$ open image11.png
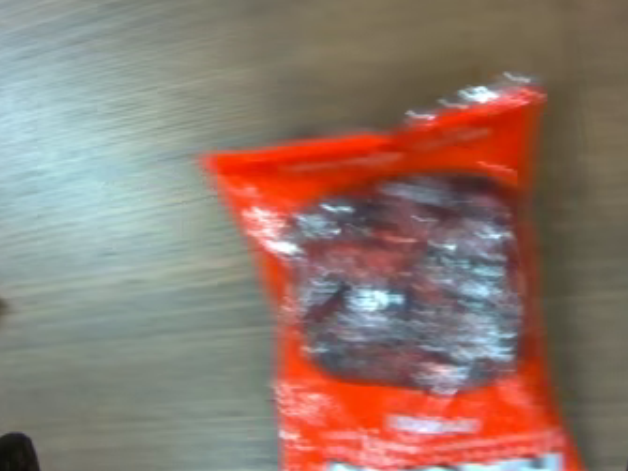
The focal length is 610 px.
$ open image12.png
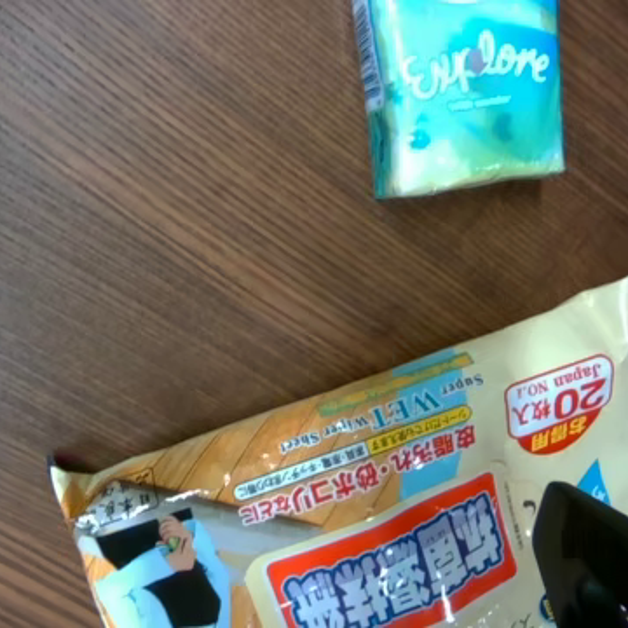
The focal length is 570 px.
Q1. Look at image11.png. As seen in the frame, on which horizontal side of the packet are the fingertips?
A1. left

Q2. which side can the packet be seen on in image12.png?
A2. right

